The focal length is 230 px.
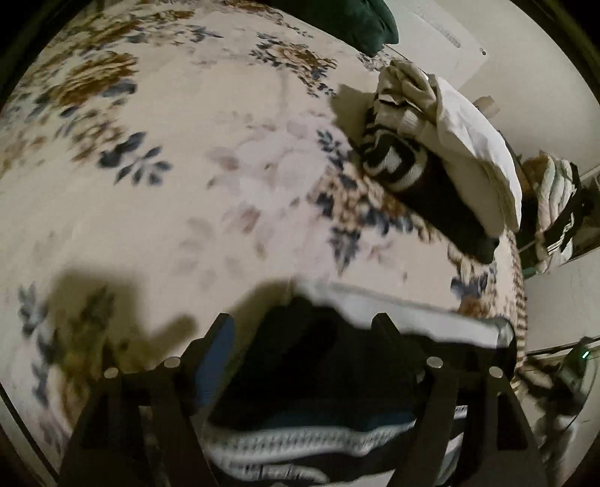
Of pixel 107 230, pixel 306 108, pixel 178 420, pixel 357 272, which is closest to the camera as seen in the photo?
pixel 178 420

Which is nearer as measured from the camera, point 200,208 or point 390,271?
point 200,208

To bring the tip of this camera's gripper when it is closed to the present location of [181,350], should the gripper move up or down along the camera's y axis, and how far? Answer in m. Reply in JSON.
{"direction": "down", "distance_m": 0.034}

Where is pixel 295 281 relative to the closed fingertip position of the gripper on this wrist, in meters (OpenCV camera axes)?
(-0.004, -0.013, 0.052)

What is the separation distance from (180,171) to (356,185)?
0.609 feet

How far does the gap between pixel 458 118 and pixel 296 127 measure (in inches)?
7.95

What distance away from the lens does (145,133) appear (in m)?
0.165

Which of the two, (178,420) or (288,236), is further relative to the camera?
(288,236)

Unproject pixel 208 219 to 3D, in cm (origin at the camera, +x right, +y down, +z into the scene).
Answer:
(-7.4, -2.8, 17.4)

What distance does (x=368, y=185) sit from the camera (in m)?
0.256

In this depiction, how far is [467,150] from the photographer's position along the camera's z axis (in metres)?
0.187

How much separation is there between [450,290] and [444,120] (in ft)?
0.720

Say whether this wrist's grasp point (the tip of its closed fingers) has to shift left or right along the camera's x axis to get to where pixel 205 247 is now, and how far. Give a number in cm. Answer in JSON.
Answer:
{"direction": "left", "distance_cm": 7.3}

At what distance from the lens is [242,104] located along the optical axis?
222mm

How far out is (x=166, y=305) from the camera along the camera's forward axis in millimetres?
144

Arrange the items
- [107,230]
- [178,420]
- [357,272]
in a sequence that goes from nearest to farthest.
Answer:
1. [178,420]
2. [107,230]
3. [357,272]

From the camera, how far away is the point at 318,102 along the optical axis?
0.280m

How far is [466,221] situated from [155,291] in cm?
38.7

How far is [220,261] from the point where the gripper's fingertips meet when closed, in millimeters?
78

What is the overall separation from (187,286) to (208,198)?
0.247 feet

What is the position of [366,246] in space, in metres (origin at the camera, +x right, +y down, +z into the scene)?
(0.066, -0.008, 0.227)

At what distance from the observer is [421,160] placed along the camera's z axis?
23.5 cm

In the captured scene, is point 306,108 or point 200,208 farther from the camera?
point 306,108

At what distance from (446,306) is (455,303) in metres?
0.029

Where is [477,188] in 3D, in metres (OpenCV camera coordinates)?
(0.227, -0.084, 0.221)

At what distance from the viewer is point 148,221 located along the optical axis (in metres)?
0.152

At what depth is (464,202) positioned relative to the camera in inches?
10.16
